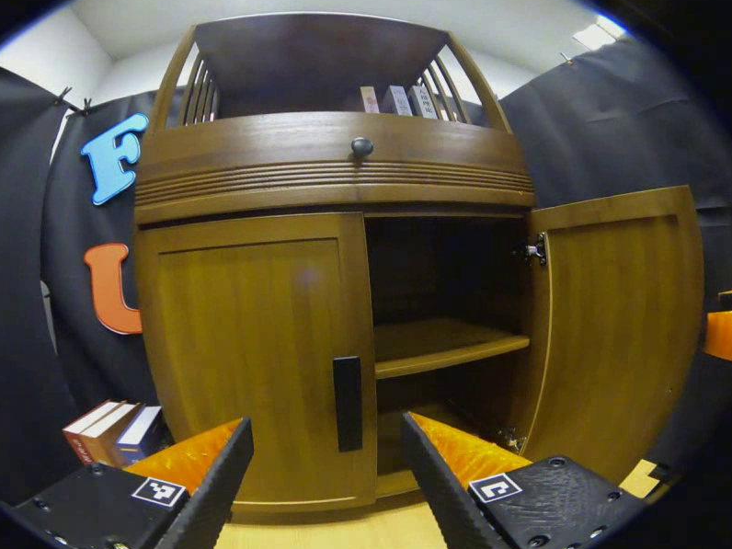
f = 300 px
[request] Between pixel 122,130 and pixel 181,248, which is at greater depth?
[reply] I'd go with pixel 122,130.
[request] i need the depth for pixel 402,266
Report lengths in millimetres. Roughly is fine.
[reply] Around 738 mm.
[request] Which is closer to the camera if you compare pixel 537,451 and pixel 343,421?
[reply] Pixel 343,421 is the nearer one.
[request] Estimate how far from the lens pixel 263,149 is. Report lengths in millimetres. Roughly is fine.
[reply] Pixel 263,149 sits about 299 mm away.
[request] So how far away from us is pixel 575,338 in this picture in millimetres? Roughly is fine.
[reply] About 316 mm from the camera.
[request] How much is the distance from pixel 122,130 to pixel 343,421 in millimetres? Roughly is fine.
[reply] About 1102 mm.
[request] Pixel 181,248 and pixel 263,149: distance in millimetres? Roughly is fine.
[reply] 159 mm
